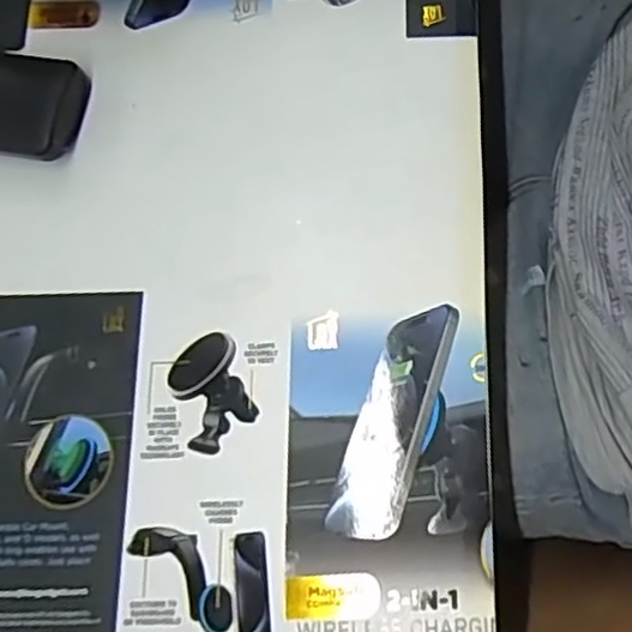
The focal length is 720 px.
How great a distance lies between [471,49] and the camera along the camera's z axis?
0.376 m

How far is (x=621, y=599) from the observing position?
1.621 feet

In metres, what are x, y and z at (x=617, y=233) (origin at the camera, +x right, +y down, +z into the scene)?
(0.185, -0.049, 0.418)

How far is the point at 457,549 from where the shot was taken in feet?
1.171

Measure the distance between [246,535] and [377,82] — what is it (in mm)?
238

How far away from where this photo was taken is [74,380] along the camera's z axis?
401 mm

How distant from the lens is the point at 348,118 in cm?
38.9

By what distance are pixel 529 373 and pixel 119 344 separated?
238 mm

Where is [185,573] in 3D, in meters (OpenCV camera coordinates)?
(-0.055, 0.115, 0.382)

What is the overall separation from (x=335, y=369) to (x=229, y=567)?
0.100m

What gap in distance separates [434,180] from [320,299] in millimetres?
87

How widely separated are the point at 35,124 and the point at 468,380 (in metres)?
0.259

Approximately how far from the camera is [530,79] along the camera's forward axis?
516 millimetres

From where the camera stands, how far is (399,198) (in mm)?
381

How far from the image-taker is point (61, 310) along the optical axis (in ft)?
1.331

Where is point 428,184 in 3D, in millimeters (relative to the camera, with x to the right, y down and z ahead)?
(62, -71, 380)

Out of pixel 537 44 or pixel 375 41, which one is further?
pixel 537 44

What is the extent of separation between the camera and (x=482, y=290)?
1.200ft

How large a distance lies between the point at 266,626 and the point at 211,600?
0.028m

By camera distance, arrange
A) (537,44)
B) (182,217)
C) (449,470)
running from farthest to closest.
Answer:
(537,44) → (182,217) → (449,470)

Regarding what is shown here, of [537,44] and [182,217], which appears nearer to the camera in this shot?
[182,217]

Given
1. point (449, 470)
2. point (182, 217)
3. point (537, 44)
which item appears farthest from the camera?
point (537, 44)
